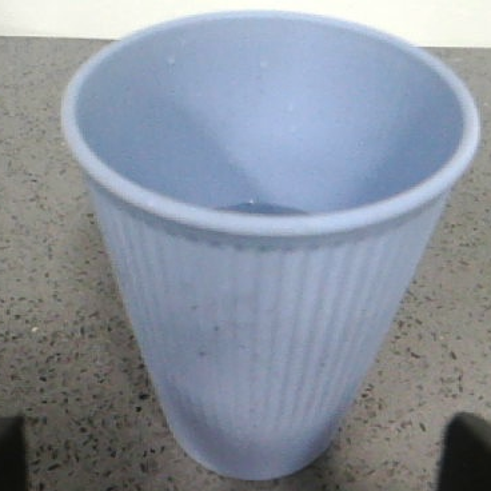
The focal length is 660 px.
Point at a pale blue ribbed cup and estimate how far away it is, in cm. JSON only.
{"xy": [272, 158], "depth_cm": 18.1}
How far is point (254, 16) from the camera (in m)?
0.161
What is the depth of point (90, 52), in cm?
37.7
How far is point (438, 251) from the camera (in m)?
0.264
